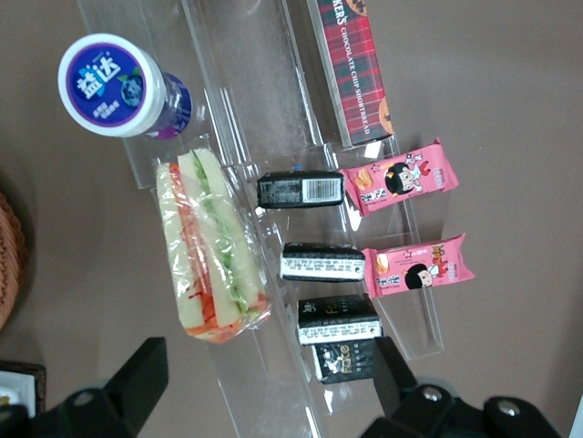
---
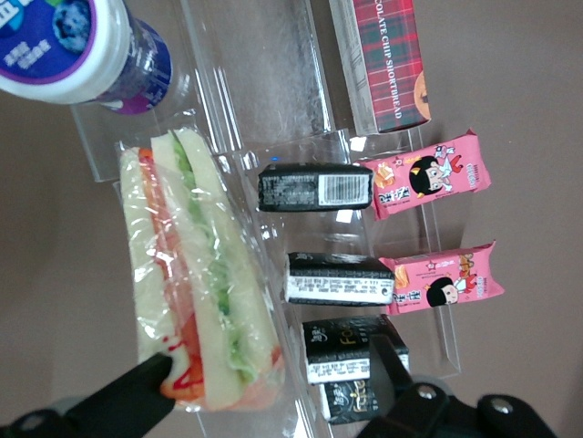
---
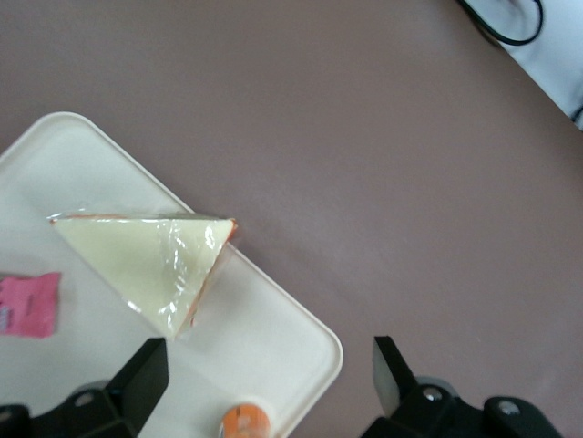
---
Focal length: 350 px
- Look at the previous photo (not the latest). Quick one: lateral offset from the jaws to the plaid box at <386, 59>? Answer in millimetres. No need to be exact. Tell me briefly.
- Should be 72 mm right.
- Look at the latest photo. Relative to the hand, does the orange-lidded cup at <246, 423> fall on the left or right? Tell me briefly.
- Confirmed: left.
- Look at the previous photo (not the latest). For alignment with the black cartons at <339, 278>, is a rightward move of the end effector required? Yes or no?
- yes
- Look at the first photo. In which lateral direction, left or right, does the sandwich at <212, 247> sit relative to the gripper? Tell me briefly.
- Left, no doubt.
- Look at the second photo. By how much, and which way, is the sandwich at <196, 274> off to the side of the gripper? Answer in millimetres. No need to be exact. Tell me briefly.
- Should be 31 mm left.
